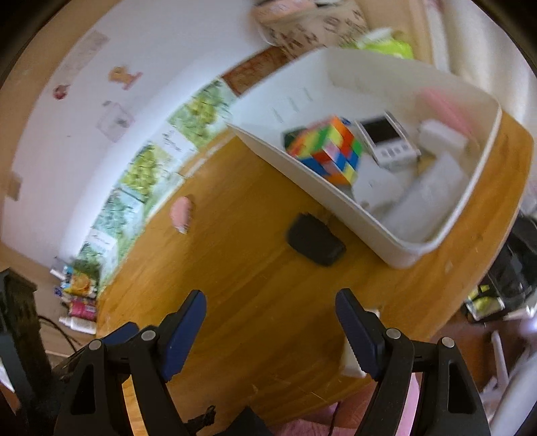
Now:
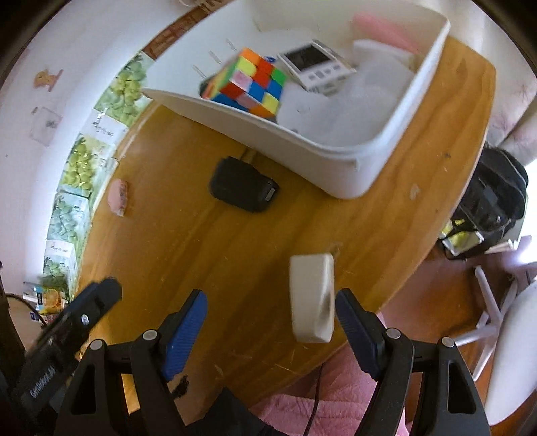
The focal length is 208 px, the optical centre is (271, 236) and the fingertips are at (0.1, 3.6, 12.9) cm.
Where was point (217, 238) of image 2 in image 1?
[283, 279]
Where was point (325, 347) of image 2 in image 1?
[356, 383]
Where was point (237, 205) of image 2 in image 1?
[307, 256]
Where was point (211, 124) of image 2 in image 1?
[290, 176]
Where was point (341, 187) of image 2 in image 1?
[397, 261]
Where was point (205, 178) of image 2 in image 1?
[279, 224]
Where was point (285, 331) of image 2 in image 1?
[328, 364]
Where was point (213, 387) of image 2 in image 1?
[242, 404]
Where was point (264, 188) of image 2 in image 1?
[335, 249]
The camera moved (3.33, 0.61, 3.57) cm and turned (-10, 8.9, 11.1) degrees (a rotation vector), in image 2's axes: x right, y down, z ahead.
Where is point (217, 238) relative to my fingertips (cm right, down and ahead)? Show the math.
Match in image 1: (283, 279)
Lens distortion: small
Without the rotation = (283, 279) rotated by (10, -8.9, -11.1) degrees = (255, 242)
Disparity in x = 255 − 217 = 38 px
Pixels from centre = 255 − 271 = -16 px
Depth = (focal length × move right − pixels from centre × move ahead) ÷ disparity = (208 × 3.33 − (-16) × 3.57) ÷ 38 = (692.64 − (-57.12)) ÷ 38 = 749.76 ÷ 38 = 19.7 cm
Right of the camera ≈ -5.3 cm
Down from the camera ≈ 0.1 cm
From the fingertips = (right, down, depth) − fingertips = (-5.3, 0.1, 19.7) − (0.1, 3.6, 12.9) = (-5.4, -3.5, 6.8) cm
Is that point where the fingertips would close? no
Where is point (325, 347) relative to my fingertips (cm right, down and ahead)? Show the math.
Match in image 1: (356, 383)
Lens distortion: too large to triangulate
Depth ≈ 14.0 cm
Right of the camera ≈ 4.2 cm
Down from the camera ≈ 8.6 cm
From the fingertips = (right, down, depth) − fingertips = (4.2, 8.6, 14.0) − (0.1, 3.6, 12.9) = (4.1, 5.0, 1.1) cm
Is that point where the fingertips would close? no
